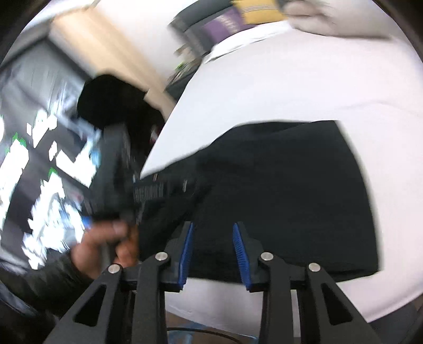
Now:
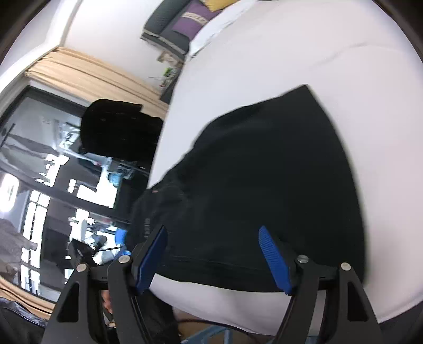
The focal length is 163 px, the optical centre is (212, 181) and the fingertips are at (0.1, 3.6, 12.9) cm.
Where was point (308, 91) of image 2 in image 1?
[335, 126]
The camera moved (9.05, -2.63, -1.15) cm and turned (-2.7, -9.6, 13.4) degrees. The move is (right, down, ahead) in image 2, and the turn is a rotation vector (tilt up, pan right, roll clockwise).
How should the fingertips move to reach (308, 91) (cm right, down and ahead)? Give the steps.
Match in image 1: (335, 126)
Lens distortion: too large to triangulate
Estimated depth: about 16.6 cm
Right of the camera: about 12.8 cm
Down from the camera: about -12.1 cm
From the fingertips = (right, down, depth) - fingertips = (12.8, -12.1, 16.6) - (0.1, 3.6, 12.9) = (12.7, -15.7, 3.7) cm
Between the fingers? no
